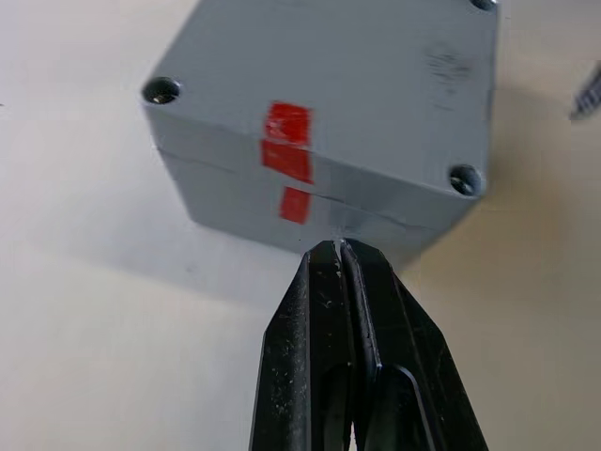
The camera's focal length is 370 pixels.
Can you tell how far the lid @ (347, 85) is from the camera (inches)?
From where the picture was taken, the lid @ (347, 85) is about 3.3 in away.

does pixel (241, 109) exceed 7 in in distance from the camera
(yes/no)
no

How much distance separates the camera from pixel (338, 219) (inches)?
The camera sees pixel (338, 219) at a depth of 3.7 in.

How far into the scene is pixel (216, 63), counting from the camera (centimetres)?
From where the picture was taken, pixel (216, 63) is about 8.4 cm away.

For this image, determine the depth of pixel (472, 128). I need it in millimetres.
From the lens, pixel (472, 128) is about 84 mm away.

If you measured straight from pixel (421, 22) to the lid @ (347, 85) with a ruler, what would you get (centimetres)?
Going straight from pixel (421, 22) to the lid @ (347, 85) covers 3.4 cm.

